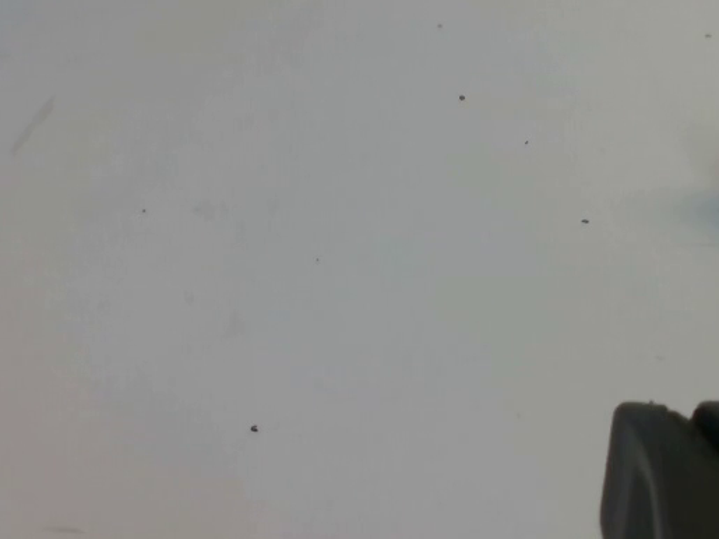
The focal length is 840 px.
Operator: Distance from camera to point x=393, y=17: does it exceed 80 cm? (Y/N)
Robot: N
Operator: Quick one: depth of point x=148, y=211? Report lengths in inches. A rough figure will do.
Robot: 14 in
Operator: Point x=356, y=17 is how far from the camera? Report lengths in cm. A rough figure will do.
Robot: 46 cm
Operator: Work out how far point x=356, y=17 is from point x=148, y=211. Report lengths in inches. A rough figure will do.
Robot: 7 in
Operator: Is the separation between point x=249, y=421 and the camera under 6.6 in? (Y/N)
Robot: N
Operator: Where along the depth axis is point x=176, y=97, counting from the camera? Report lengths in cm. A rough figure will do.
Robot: 43 cm
